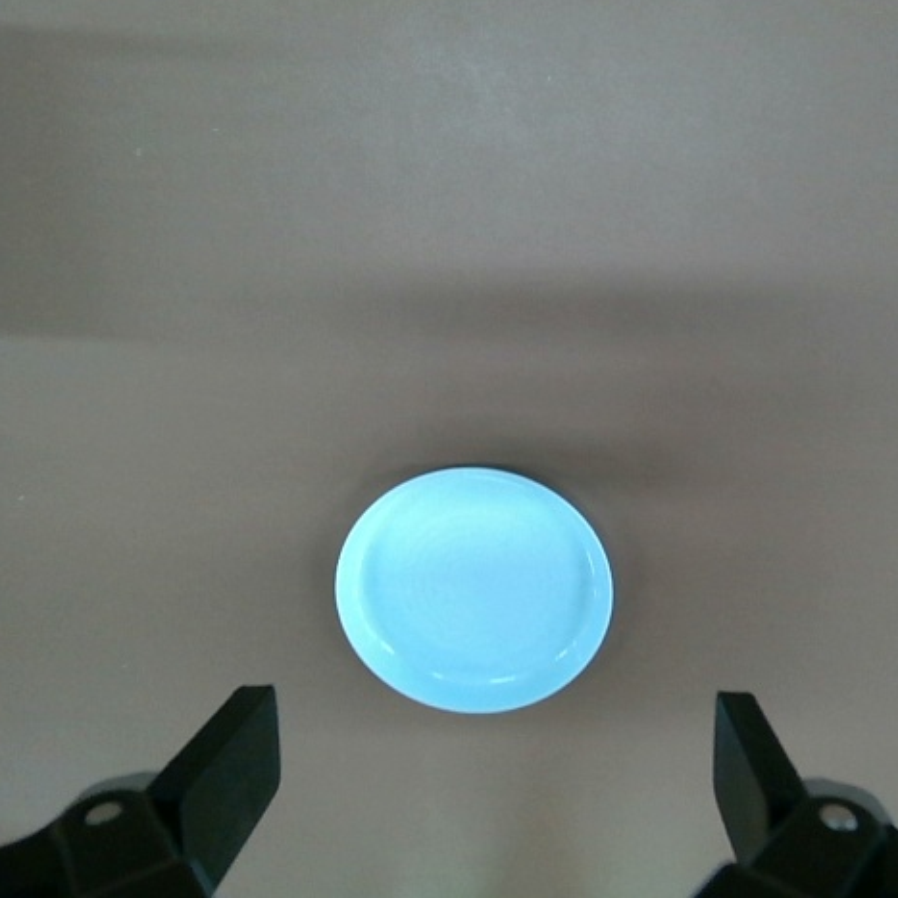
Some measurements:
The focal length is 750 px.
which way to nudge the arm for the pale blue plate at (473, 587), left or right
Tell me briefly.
Left!
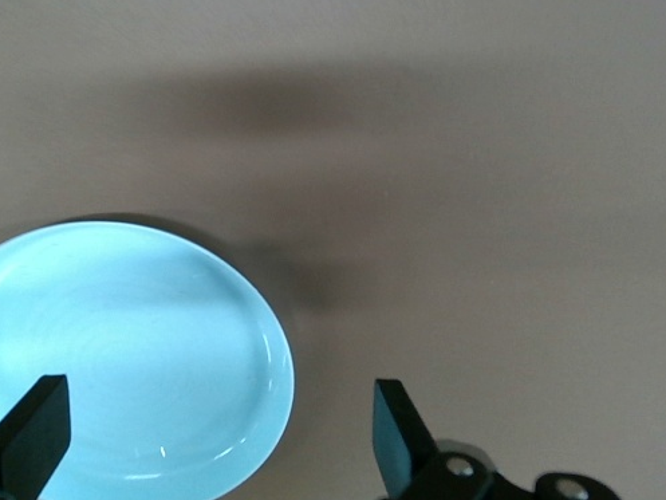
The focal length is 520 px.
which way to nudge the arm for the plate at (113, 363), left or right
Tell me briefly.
Left!
